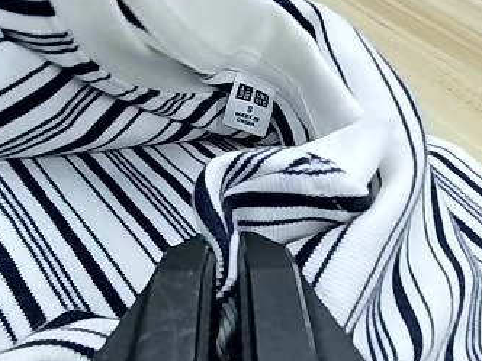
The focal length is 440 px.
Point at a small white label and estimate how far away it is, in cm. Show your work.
Position in the image: (251, 103)
Opposite edges: (243, 130), (257, 81)
Size in pixels = √((257 - 243)² + (130 - 81)²) = 51 px
Actual size ≈ 1.6 cm
Depth = focal length · actual size / size in pixels = 440 · 1.6 / 51 = 13.8 cm
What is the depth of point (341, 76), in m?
0.130
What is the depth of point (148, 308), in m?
0.070
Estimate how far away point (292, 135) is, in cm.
14.0
